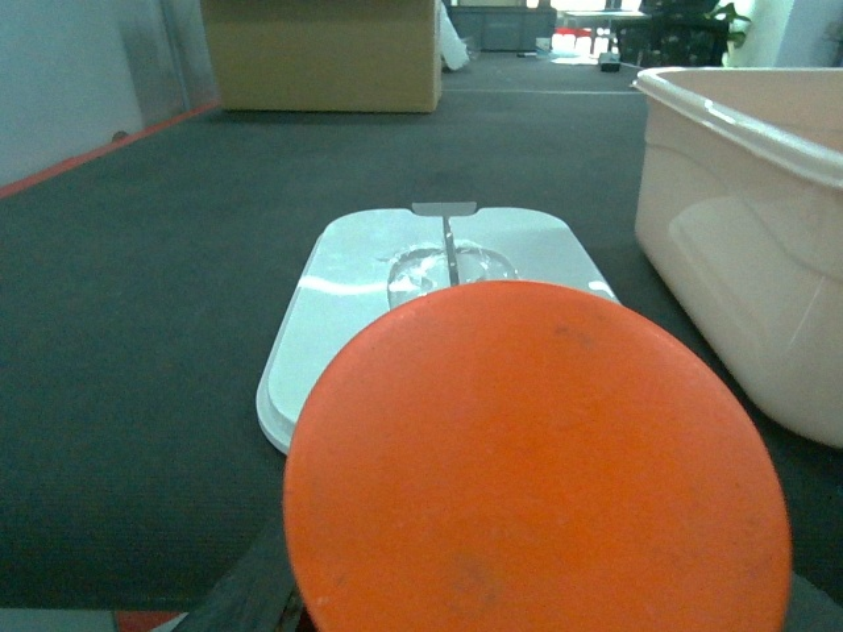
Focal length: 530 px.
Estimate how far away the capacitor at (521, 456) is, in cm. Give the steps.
Physical size ≈ 6.2 cm
Opposite edges: (287, 456), (768, 456)
Size in the image = 768 − 287 = 481 px
Distance = focal length × physical size ÷ size in the image = 530 × 6.2 ÷ 481 = 6.8 cm
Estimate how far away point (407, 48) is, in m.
1.058
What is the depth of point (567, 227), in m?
0.509
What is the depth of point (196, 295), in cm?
42.3
